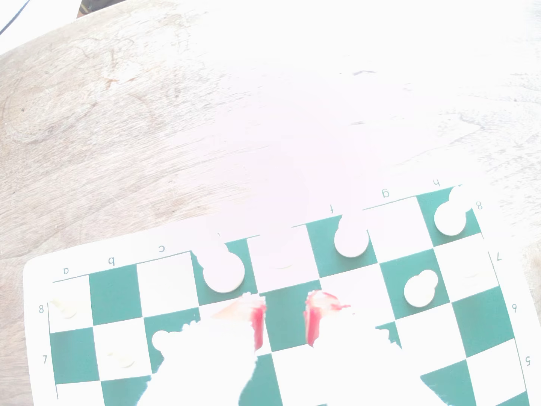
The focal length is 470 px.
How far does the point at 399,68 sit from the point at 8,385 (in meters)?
0.400

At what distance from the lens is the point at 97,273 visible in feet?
0.985

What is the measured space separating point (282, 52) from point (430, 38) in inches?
5.35

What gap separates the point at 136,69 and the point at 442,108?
0.867 feet

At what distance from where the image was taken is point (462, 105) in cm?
33.3

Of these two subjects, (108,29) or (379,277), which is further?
(108,29)

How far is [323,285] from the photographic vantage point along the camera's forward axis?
28.0cm

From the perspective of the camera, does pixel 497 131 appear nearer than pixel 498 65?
Yes

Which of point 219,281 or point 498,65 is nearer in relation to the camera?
point 219,281

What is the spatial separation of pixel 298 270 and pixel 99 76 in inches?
10.22

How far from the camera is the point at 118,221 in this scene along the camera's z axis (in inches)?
12.51

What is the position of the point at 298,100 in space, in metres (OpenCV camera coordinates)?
(0.022, -0.079, 0.349)

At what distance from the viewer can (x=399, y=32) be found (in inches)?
14.80

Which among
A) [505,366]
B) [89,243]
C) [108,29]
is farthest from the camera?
[108,29]

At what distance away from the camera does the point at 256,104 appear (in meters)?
0.351

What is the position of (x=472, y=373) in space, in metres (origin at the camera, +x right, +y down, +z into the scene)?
(0.124, 0.104, 0.242)

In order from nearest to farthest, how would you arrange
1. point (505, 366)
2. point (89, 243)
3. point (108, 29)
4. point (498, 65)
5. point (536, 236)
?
point (505, 366) → point (536, 236) → point (89, 243) → point (498, 65) → point (108, 29)

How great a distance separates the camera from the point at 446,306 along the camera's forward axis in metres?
0.264

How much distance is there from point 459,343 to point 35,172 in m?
0.349

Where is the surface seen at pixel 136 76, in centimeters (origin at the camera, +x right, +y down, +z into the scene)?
(-11.9, -11.3, 38.5)

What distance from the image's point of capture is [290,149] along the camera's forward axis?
0.328 metres

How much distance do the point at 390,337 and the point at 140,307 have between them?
15.9cm

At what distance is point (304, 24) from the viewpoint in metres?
0.392
